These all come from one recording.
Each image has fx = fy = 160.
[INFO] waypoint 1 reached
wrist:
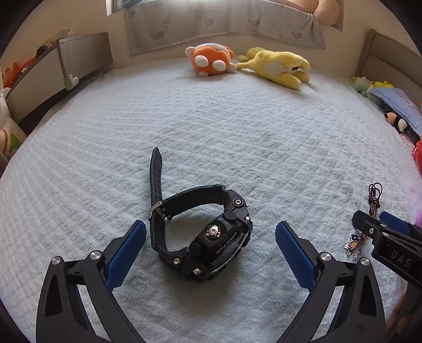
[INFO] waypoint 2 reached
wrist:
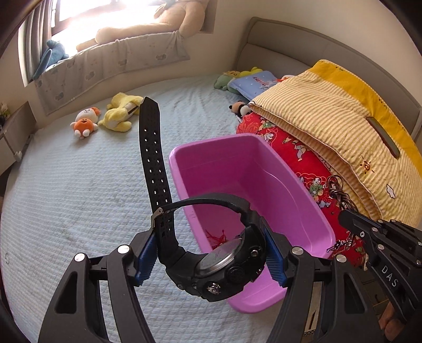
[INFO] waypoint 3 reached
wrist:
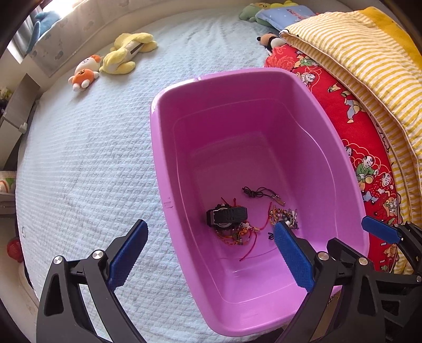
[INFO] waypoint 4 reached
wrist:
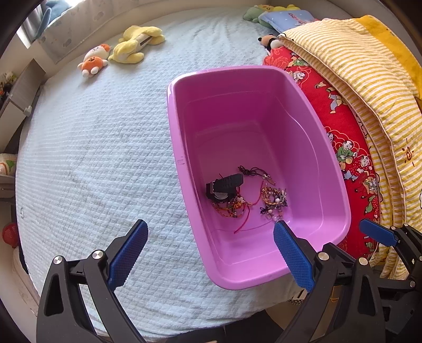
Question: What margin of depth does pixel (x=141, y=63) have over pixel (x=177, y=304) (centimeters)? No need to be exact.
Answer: 18

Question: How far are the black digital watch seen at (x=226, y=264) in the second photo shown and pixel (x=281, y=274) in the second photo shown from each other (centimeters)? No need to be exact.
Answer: 3

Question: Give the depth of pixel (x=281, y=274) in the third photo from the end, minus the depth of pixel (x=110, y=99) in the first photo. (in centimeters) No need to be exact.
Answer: -26

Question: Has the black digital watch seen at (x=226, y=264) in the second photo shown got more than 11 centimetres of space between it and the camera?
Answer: no

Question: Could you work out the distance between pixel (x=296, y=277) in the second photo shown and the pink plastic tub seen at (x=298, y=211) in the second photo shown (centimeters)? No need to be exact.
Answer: 34

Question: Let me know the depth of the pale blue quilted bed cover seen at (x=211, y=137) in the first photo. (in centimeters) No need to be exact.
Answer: 20

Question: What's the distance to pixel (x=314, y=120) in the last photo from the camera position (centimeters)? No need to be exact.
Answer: 24

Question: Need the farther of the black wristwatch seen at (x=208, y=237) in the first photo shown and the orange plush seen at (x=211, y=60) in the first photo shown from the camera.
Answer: orange plush

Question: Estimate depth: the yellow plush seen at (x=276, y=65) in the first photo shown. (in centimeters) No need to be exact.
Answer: 33

